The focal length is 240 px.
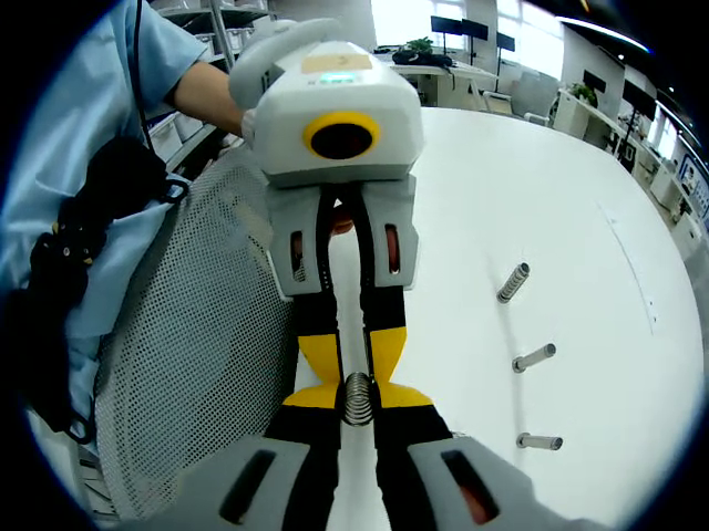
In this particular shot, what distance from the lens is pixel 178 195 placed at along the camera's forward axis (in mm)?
165

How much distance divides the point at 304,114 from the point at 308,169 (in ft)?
0.121

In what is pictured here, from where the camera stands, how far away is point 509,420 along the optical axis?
16.0 centimetres

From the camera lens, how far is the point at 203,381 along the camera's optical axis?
170mm

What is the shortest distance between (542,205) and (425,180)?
0.218 m

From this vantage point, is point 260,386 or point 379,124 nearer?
point 379,124

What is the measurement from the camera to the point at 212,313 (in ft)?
0.660

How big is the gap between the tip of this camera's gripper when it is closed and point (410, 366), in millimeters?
98

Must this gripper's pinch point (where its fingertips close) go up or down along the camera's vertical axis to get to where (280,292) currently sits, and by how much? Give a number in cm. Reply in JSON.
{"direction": "up", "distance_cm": 5.2}

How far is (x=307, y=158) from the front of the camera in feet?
0.293

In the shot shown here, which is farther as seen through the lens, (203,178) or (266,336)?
(266,336)

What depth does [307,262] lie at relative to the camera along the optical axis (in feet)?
0.405

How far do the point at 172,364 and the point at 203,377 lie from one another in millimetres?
34

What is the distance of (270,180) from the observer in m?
0.108

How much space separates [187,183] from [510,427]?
16.12 inches

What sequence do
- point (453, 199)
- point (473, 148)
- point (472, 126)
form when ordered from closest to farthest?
point (453, 199)
point (473, 148)
point (472, 126)

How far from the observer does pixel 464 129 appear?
46.8 centimetres

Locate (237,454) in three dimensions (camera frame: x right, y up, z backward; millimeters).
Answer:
(-35, -51, -45)

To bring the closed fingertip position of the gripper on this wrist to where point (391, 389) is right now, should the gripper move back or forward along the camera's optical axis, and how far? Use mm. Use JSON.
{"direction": "back", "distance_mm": 29}

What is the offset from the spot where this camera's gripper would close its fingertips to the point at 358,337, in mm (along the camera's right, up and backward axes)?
(-5, -3, -105)

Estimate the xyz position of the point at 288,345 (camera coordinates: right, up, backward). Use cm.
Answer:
(-8.8, -8.9, -27.3)

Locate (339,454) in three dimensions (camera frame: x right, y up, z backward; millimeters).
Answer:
(-18, -166, -168)

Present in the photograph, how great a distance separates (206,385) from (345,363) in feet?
0.465

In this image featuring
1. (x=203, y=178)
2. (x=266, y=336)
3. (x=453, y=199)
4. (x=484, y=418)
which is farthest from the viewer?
(x=453, y=199)

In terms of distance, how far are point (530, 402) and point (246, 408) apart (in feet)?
0.962

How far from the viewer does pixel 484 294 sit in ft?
0.778

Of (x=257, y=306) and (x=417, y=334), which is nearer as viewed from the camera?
(x=417, y=334)
